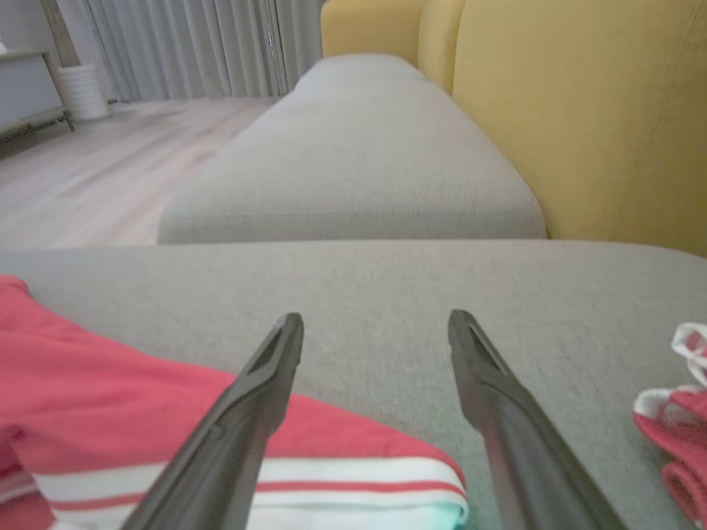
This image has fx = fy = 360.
Prompt: How far does the spot at <146, 312> sit from the spot at <162, 41>? Measure in m. No need to be exact.
Response: 3.76 m

Prompt: Please tell me the depth of the spot at <468, 442> as seen from the camera. Measure in m. No need to be exact.
Response: 0.15 m

Prompt: what depth is the spot at <146, 312> at
Measure in m. No need to be exact.
Response: 0.24 m

Prompt: Measure how far the spot at <210, 117> and the spot at <141, 478> are from each other. Measure in m. No need to be exact.
Response: 2.93 m

Prompt: which of the spot at <180, 316> and the spot at <664, 46> does the camera see from farther away
Response: the spot at <664, 46>

Prompt: How much distance separates the camera from the spot at <162, 41>? Measure in m. No need to be exact.
Response: 3.17 m

